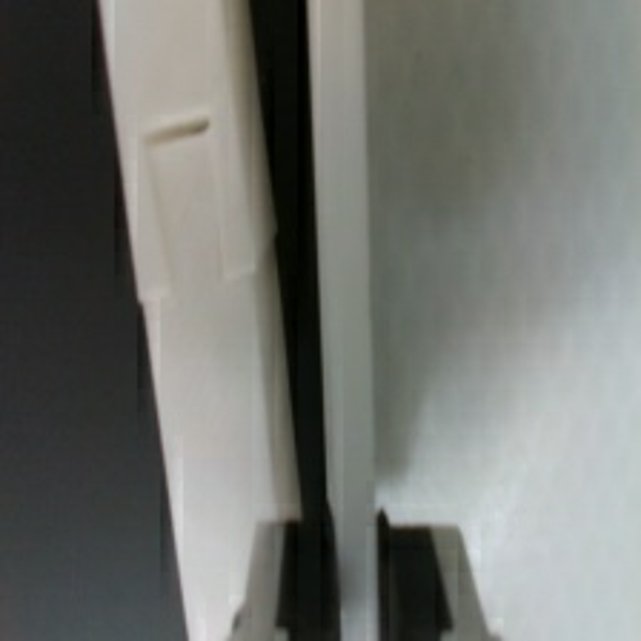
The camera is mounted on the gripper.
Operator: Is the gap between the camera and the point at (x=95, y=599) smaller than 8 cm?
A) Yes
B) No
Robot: B
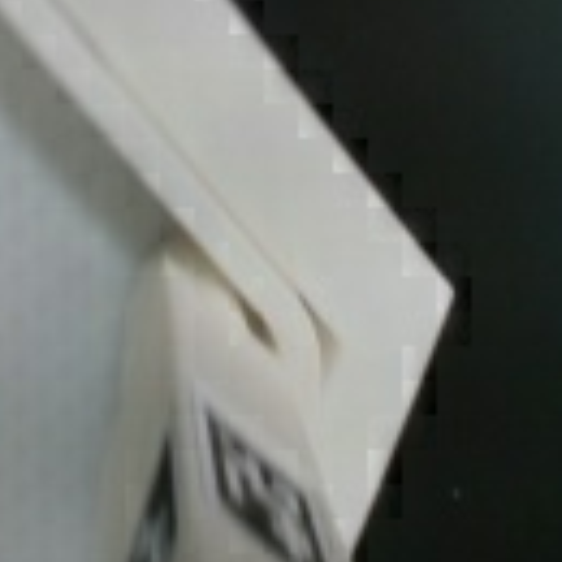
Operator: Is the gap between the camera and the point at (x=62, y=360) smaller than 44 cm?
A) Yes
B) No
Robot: A
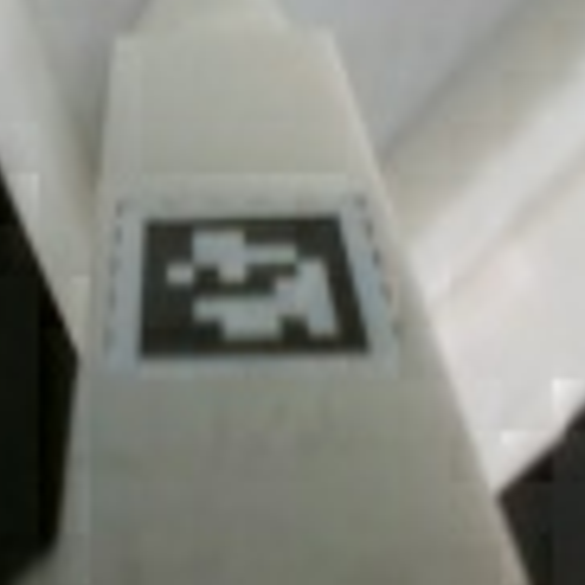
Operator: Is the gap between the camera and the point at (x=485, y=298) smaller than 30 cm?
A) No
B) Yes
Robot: B
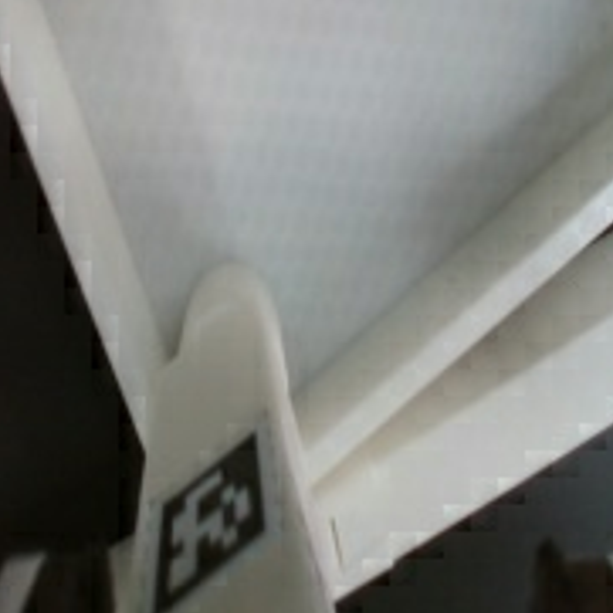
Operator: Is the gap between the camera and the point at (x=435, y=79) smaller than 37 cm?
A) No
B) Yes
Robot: B
